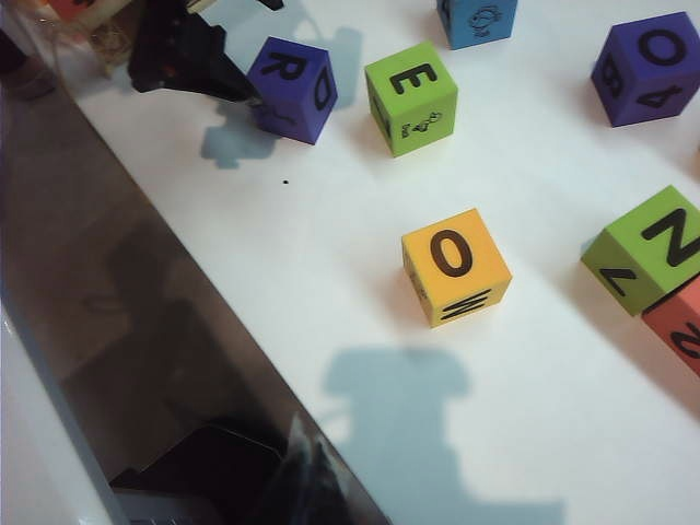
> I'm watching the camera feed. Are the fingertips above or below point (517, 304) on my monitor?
Below
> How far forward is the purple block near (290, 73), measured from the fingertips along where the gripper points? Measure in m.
0.313 m
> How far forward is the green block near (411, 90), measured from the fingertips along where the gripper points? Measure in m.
0.291 m
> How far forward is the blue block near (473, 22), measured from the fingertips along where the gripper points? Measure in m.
0.369 m
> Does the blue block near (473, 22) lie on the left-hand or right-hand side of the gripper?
Right
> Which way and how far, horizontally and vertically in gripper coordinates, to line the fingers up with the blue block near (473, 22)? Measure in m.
0.092 m to the right; 0.037 m up
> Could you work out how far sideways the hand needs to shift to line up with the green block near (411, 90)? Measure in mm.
41 mm to the right
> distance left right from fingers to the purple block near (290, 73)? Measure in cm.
4.5 cm to the left
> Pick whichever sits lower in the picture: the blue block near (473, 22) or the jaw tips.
The jaw tips
